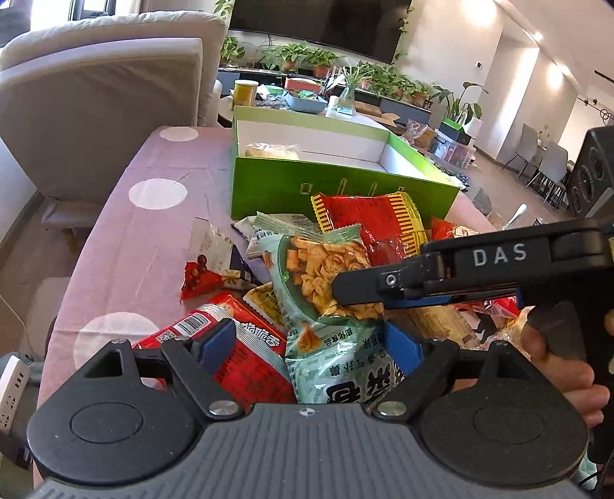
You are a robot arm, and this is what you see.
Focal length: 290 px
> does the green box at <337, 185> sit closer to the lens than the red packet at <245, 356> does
no
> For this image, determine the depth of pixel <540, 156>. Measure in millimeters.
Roughly 3283 millimeters from the viewpoint.
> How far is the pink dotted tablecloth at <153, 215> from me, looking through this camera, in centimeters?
I'd estimate 26.6 centimeters.
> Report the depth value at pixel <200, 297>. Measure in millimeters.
Roughly 204 millimeters.
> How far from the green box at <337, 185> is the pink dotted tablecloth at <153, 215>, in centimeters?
Looks like 19.4 centimeters.
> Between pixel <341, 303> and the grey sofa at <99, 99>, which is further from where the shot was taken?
the grey sofa at <99, 99>
